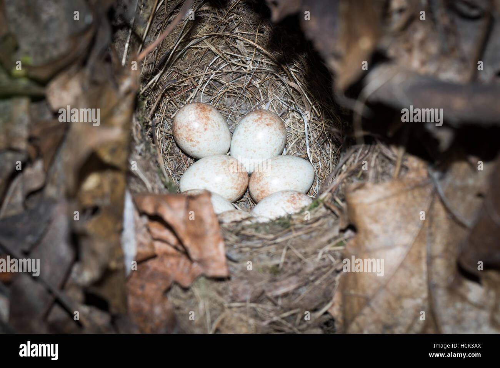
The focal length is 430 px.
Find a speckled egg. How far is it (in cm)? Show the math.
Location: (216, 176)
Edges: (183, 174), (248, 178)
Span in pixels = √((248 − 183)² + (178 − 174)²) = 65 px
Real span ≈ 2.1 cm
Distance from the camera = focal length × real span ÷ span in pixels = 430 × 2.1 ÷ 65 = 13.9 cm
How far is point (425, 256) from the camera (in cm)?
8.8
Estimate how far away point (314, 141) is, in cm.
14.7
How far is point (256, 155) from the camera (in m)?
0.14
